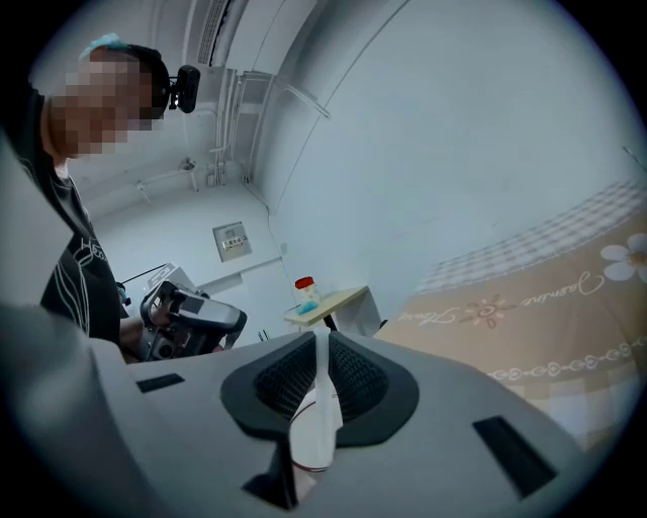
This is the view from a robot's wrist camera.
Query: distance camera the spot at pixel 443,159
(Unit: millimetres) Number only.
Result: 560
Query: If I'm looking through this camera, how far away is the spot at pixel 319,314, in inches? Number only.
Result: 38.2
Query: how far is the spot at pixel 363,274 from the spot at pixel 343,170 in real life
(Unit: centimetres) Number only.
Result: 83.7
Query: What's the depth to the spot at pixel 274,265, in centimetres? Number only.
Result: 226.5
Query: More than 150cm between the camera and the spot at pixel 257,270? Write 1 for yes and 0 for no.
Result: 1
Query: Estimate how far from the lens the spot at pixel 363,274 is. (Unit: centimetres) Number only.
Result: 124.1
